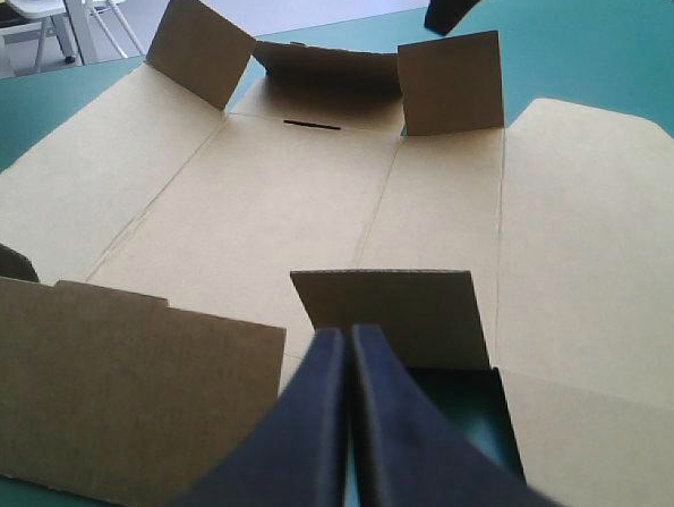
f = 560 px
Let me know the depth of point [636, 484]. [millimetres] 286
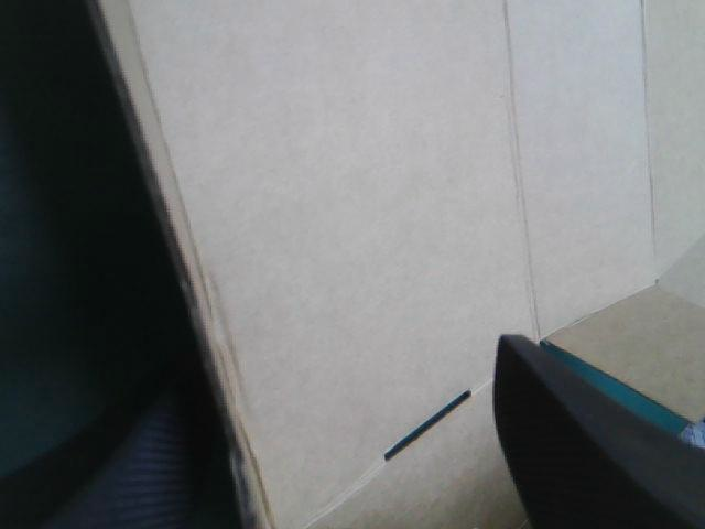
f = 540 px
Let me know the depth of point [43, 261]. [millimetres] 158
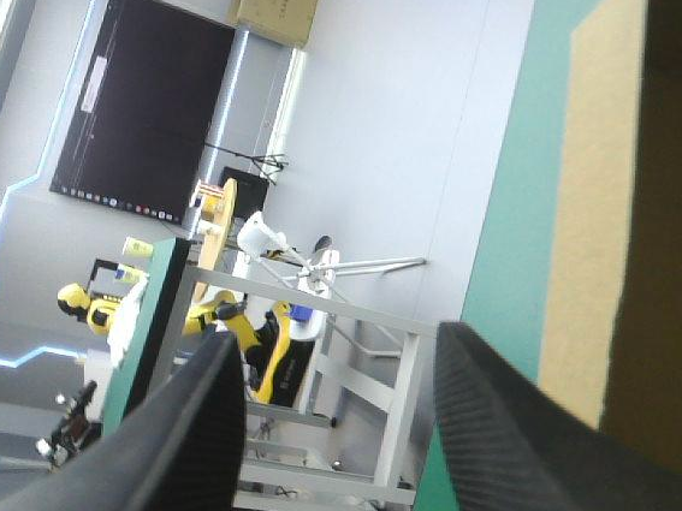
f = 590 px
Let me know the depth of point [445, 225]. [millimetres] 2419
